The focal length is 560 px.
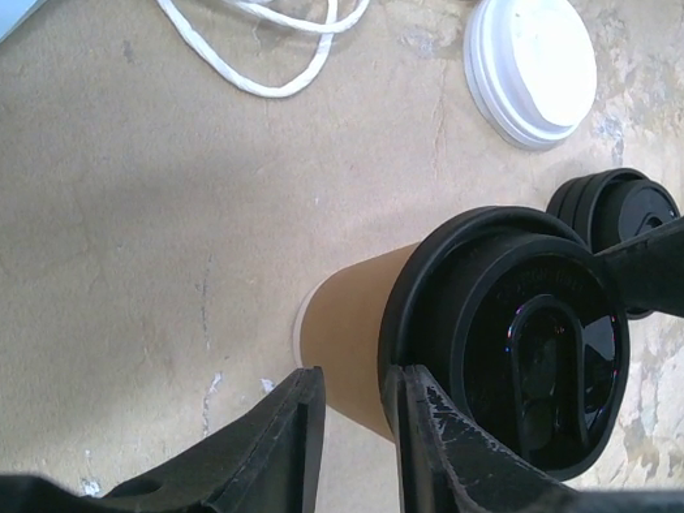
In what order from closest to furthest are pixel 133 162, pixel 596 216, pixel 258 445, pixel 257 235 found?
1. pixel 258 445
2. pixel 133 162
3. pixel 257 235
4. pixel 596 216

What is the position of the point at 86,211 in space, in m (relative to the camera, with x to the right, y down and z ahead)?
(-0.088, -0.015, 0.204)

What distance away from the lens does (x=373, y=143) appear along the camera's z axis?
10.46 inches

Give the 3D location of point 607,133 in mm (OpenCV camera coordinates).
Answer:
(176, -81, 359)

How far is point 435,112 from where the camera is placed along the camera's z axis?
28.6cm

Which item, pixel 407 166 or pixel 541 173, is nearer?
pixel 407 166

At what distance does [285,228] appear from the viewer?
0.240 meters

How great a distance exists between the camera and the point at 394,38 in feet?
0.907

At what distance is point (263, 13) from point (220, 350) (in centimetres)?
13.3

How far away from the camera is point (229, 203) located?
0.229 meters

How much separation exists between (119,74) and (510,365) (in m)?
0.171

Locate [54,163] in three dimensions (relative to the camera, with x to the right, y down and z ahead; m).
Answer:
(-0.097, -0.031, 0.200)

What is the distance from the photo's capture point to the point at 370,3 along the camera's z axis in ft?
0.892

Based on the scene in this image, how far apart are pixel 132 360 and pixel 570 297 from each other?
15.2cm

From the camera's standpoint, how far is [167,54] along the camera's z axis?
22.2 centimetres

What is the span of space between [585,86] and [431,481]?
0.996 feet

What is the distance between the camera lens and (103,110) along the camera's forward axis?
0.687ft

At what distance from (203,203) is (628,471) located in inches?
12.35

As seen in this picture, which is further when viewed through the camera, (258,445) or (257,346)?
(257,346)

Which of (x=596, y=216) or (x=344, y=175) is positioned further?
(x=596, y=216)

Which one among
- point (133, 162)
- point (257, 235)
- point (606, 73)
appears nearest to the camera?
point (133, 162)

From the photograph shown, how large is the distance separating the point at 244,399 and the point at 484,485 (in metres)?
0.167

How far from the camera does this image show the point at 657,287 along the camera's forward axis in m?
0.163
